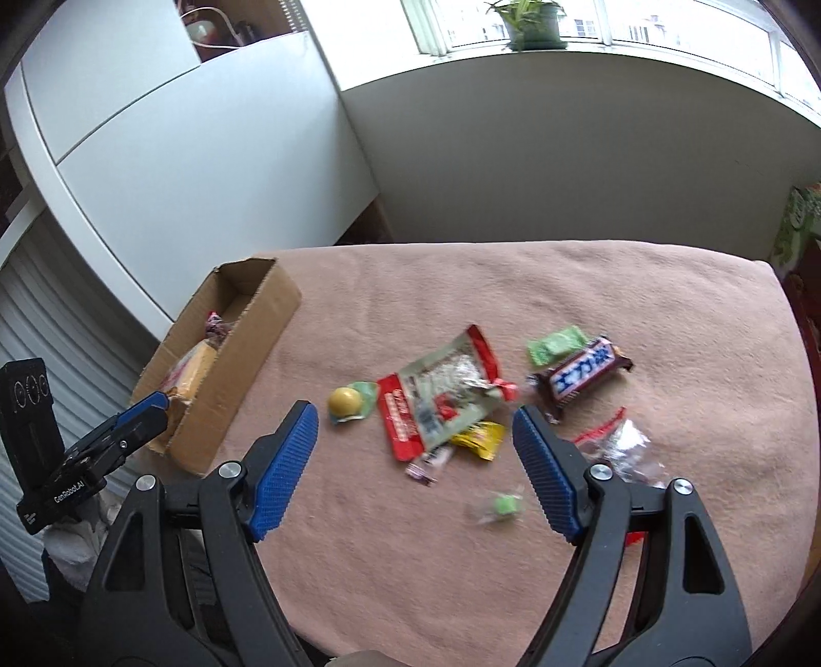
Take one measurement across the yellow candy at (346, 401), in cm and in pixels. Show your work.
Actual size: about 3.0 cm
Opposite edges: (327, 406), (363, 397)
Size in the image = sqrt((363 - 327)^2 + (406 - 397)^2) = 37 px
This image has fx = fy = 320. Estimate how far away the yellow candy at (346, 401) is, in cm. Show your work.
Depth = focal length * actual size / size in the image = 320 * 3.0 / 37 = 25.9 cm
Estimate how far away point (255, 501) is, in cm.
6.4
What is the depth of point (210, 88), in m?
0.348
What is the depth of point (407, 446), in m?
0.216
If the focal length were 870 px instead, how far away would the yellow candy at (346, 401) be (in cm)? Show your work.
Depth = focal length * actual size / size in the image = 870 * 3.0 / 37 = 70.5 cm
